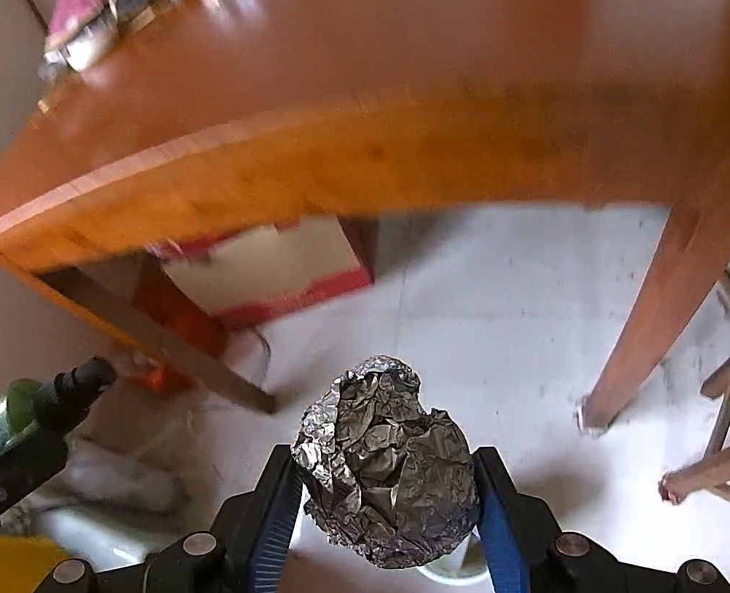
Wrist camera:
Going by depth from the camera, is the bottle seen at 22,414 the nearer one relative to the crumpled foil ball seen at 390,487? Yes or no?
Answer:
no
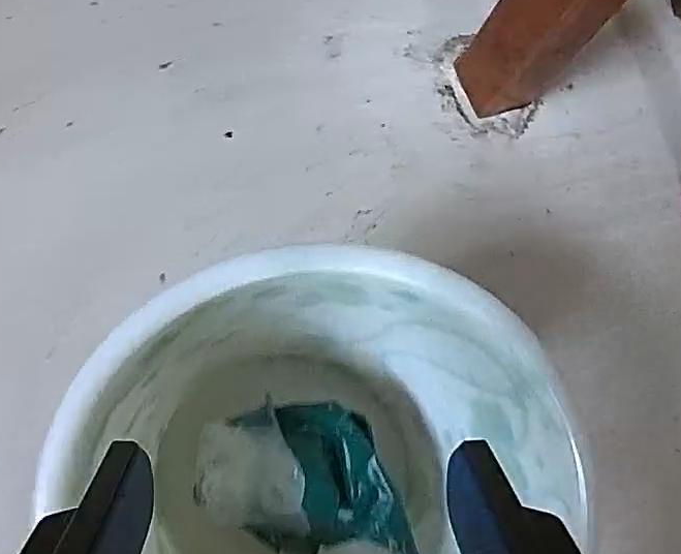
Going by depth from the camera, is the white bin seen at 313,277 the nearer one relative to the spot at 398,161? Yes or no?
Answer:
yes
